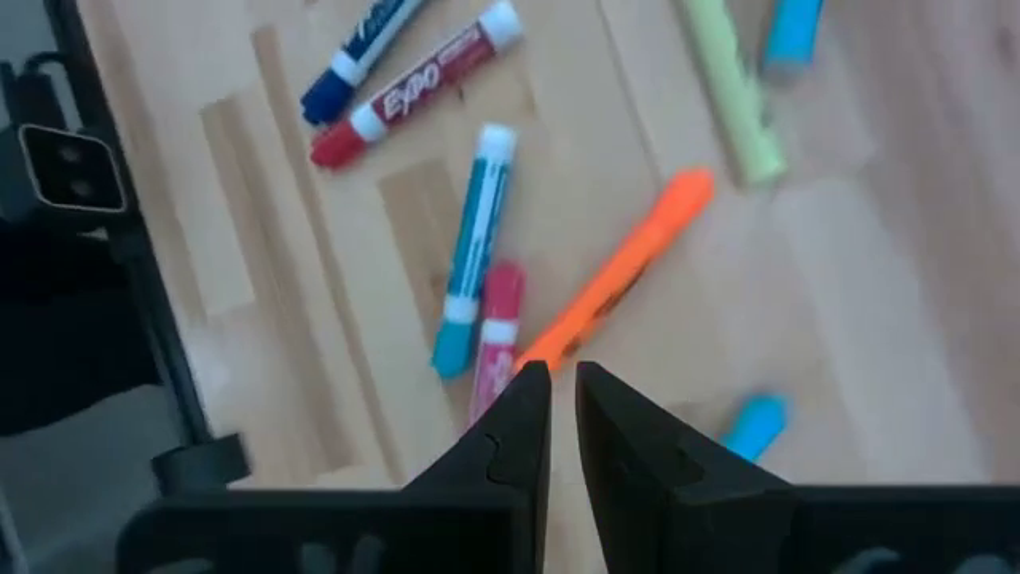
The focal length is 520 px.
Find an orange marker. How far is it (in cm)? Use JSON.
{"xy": [686, 198], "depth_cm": 22.3}
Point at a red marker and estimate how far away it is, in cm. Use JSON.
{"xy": [483, 40], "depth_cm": 23.7}
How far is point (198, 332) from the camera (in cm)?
28.9
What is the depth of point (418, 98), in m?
0.245
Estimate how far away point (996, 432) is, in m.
0.215
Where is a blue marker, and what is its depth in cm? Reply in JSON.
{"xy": [498, 141], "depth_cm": 23.5}
